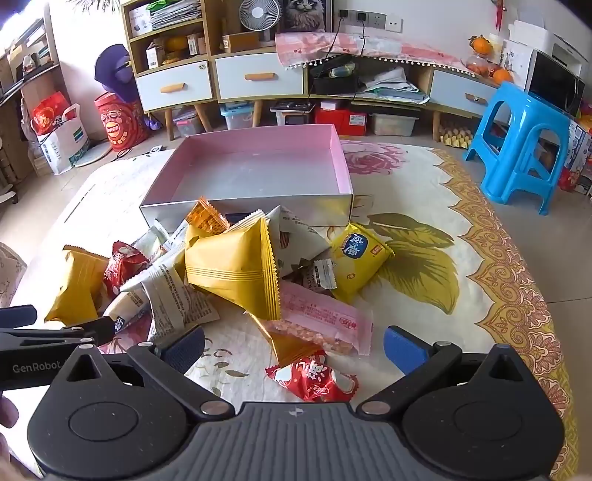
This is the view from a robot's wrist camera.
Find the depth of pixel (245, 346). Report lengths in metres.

0.227 m.

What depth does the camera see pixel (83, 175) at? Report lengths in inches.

44.1 in.

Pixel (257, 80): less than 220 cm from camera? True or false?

True.

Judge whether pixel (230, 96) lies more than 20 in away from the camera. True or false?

True.

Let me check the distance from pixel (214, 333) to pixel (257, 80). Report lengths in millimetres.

1095 mm.

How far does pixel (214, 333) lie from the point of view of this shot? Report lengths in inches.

9.2 in.

